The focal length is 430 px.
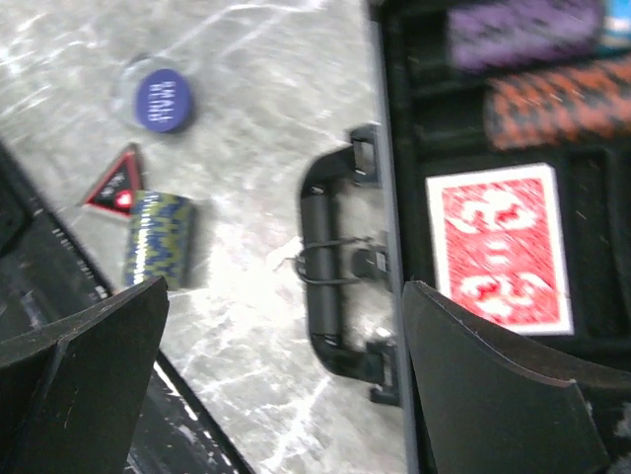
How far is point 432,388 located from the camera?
0.389 feet

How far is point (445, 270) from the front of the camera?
24.5cm

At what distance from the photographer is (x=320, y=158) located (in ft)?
0.894

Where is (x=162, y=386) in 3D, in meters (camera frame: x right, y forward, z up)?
(-0.115, 0.315, -0.111)

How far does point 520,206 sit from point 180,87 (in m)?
0.242

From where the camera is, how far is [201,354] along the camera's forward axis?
1.015ft

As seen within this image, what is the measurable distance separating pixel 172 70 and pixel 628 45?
28.3cm

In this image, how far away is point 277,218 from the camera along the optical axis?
0.300 m

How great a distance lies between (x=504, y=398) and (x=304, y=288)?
0.219 meters

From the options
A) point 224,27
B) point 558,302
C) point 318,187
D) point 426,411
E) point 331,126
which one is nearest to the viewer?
point 426,411

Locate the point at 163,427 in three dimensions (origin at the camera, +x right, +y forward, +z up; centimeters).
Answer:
(-11.3, 31.2, -14.1)

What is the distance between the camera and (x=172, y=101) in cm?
31.0

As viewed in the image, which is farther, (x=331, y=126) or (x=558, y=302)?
(x=331, y=126)

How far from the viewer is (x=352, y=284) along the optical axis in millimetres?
285

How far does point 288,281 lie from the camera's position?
29.6 cm

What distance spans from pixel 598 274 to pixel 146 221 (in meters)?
0.273

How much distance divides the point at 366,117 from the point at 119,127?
0.197 meters

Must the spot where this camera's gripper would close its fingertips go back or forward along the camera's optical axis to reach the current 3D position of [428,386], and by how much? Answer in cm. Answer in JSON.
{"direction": "back", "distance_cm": 2.8}

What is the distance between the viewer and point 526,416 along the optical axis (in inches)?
2.75

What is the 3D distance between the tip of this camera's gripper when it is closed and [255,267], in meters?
0.157

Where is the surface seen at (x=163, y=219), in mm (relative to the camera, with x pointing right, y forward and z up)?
(-103, 284, 12)

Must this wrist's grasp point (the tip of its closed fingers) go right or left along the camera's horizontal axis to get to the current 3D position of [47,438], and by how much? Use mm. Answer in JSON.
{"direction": "left", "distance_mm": 40}

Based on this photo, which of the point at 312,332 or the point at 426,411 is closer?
the point at 426,411

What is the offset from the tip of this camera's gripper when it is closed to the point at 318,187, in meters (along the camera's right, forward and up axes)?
(0.013, 0.124, 0.050)

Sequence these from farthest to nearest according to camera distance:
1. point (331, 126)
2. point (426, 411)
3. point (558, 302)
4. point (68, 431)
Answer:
point (331, 126) → point (558, 302) → point (426, 411) → point (68, 431)

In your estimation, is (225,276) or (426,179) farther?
(225,276)

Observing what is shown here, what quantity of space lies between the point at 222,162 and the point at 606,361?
0.268 meters
